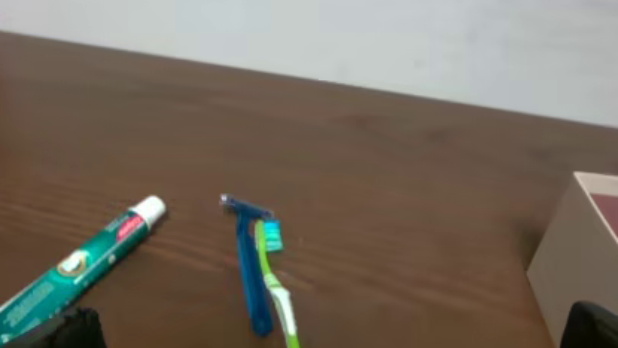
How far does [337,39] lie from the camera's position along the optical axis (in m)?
0.584

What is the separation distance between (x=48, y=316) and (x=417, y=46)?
466 millimetres

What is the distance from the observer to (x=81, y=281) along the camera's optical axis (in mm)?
300

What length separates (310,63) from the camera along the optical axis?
60.8cm

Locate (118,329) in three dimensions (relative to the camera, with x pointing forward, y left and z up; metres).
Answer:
(0.289, 0.112, -0.091)

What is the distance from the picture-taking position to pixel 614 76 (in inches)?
21.61

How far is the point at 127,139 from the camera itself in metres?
0.465

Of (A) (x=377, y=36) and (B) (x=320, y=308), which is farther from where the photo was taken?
(A) (x=377, y=36)

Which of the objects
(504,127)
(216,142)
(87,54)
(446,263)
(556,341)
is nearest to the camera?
(556,341)

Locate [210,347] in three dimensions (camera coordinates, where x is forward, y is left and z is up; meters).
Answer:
(0.285, 0.057, -0.100)

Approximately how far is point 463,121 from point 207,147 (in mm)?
296

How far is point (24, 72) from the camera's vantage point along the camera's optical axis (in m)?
0.567

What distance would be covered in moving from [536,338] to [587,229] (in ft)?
0.269

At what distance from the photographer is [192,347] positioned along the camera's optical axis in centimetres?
28.4

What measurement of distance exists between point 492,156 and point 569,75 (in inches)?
6.47

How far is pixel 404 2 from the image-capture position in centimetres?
54.6

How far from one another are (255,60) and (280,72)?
3.6 centimetres

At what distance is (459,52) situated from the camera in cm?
56.7

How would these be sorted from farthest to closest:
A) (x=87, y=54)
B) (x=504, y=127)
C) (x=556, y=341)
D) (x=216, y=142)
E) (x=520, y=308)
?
(x=87, y=54) > (x=504, y=127) > (x=216, y=142) > (x=520, y=308) > (x=556, y=341)

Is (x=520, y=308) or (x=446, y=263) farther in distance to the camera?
(x=446, y=263)

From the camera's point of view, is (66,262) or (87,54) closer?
(66,262)

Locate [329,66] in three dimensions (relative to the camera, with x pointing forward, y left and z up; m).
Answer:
(0.606, -0.026, 0.136)
